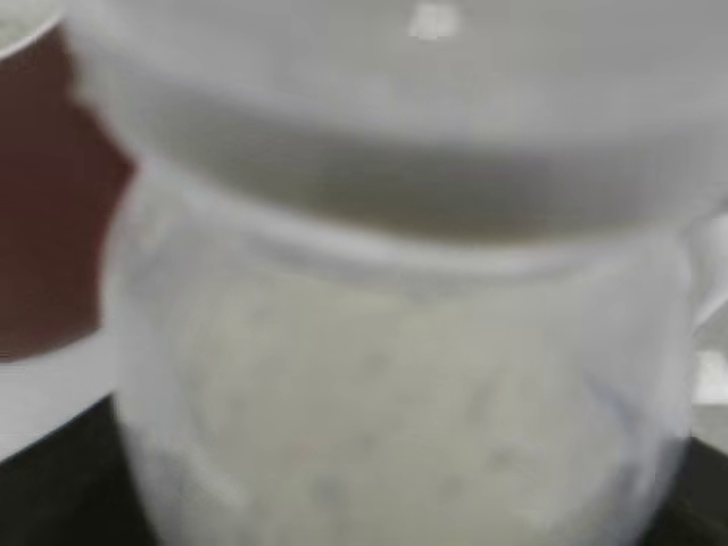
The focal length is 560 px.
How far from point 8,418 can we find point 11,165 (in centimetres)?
6.4

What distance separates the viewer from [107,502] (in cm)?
6.7

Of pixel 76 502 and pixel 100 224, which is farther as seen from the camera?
pixel 100 224

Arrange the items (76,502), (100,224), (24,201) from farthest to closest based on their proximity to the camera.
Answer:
(100,224) → (24,201) → (76,502)

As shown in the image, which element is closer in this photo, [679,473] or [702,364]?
[679,473]

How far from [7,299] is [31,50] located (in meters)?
0.06

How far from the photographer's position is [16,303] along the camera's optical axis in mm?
134

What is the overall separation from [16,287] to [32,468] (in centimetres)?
7.6

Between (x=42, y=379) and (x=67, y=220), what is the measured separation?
4.5 cm

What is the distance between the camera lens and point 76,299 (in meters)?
0.14

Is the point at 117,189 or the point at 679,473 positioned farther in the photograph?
the point at 117,189

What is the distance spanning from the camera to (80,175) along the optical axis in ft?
0.44

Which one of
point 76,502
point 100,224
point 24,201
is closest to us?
point 76,502

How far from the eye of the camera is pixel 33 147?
12.1 centimetres

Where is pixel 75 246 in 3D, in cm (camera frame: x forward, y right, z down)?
(13.9, -7.2, -0.2)

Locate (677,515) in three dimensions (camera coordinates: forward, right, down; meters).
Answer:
(0.062, 0.034, 0.029)

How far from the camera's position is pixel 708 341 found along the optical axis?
0.14 metres

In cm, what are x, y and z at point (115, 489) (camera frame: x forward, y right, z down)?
(6.9, -3.1, 2.9)

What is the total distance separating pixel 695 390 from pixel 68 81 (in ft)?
0.53

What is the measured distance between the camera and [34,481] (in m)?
0.07

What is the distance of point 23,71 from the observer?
115 mm

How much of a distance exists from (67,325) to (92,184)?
0.04 metres

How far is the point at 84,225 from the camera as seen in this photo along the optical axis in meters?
0.14
